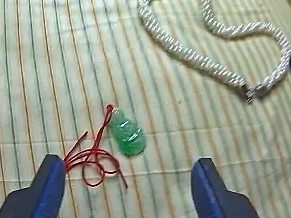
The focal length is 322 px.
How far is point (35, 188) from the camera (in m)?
0.09
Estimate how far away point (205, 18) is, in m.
0.26
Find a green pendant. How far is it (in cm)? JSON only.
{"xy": [128, 137], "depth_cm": 19.2}
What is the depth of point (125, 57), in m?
0.22
